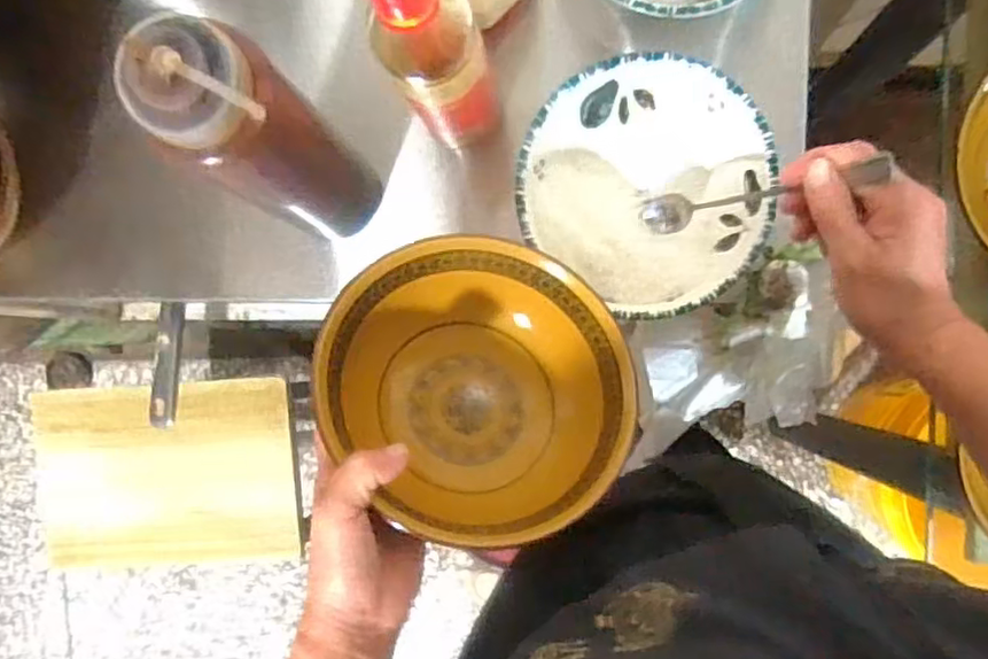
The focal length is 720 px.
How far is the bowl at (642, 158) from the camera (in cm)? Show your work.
Endpoints: (645, 54), (645, 320)
Physical size ≈ 19.1 cm
Size in pixels = 320 − 54 = 266 px
Distance = focal length × physical size / size in pixels = 720 × 19.1 / 266 = 51.7 cm
